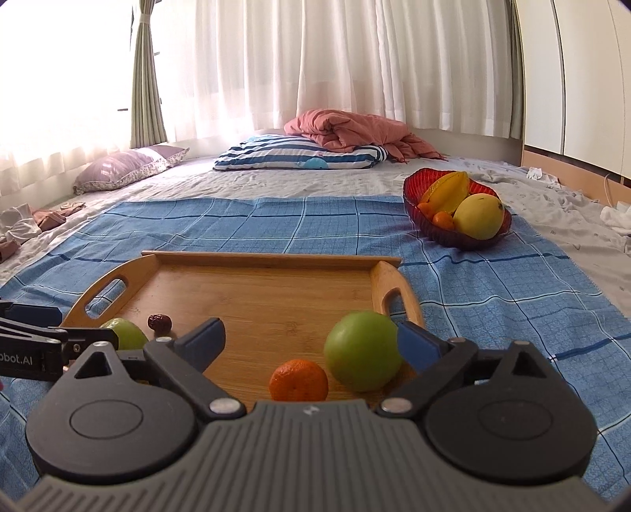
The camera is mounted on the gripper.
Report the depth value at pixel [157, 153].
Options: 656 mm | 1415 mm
1415 mm
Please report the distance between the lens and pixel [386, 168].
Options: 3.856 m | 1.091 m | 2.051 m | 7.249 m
1.091 m
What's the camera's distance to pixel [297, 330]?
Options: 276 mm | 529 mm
276 mm
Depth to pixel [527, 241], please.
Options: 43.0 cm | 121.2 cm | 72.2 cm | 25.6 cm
43.0 cm
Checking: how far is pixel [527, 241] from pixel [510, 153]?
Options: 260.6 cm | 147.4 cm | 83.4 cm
147.4 cm
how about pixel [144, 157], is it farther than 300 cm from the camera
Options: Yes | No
No
